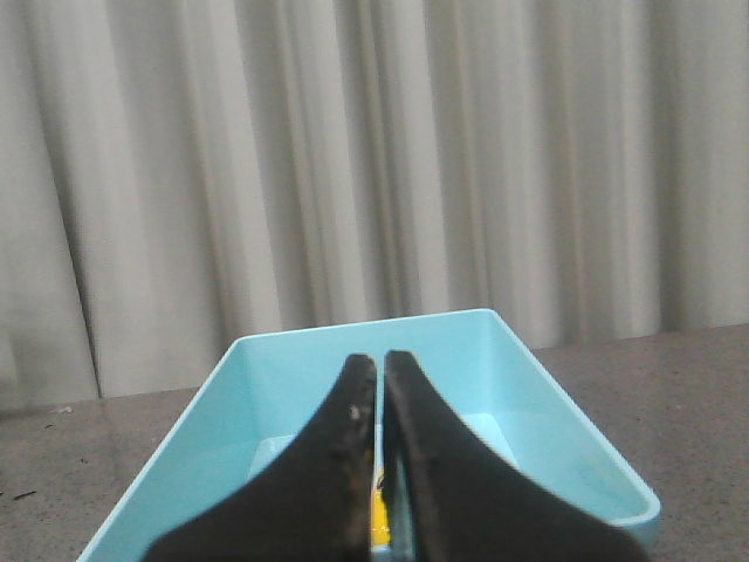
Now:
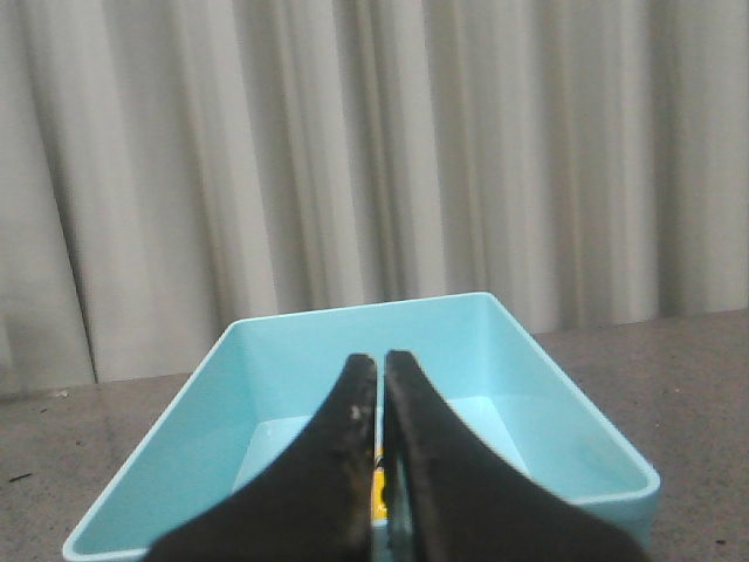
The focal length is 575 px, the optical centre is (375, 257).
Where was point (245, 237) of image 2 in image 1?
[248, 252]
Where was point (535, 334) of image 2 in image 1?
[536, 349]
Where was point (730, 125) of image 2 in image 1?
[729, 142]
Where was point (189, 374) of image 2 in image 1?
[194, 390]
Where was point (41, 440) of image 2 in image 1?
[45, 457]
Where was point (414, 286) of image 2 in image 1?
[417, 299]
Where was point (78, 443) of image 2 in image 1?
[83, 459]
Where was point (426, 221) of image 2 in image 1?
[428, 237]
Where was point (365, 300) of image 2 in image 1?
[368, 314]
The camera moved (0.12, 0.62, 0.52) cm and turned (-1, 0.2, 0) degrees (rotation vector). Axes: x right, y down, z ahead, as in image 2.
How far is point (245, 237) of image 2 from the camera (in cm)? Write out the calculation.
Same point in image 1: (248, 252)
Lens distortion: small
Corrected for the turn = (248, 252) rotated by (1, -0.2, 0) degrees = (246, 242)
Shift in y = 242 - 237 = 5 px, too small to triangulate
Depth by eye ~ 69.7 cm
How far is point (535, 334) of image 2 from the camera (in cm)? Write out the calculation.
Same point in image 1: (536, 349)
Lens distortion: small
Corrected for the turn = (536, 349) rotated by (1, -0.2, 0) degrees = (533, 339)
Shift in y = 339 - 334 = 5 px, too small to triangulate
Depth by eye ~ 71.9 cm
